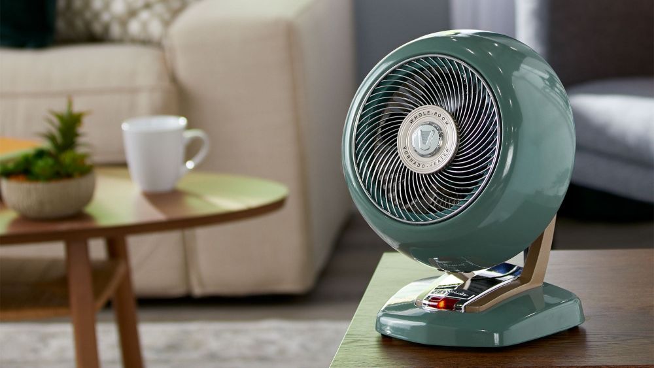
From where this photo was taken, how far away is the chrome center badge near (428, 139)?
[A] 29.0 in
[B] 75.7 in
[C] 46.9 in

C

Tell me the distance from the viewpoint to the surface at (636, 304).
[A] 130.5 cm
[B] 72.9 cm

A

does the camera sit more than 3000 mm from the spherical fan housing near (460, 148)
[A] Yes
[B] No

B

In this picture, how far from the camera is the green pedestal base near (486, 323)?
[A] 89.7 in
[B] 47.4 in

B

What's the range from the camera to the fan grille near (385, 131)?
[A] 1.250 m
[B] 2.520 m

A

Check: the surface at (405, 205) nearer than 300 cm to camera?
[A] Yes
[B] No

A

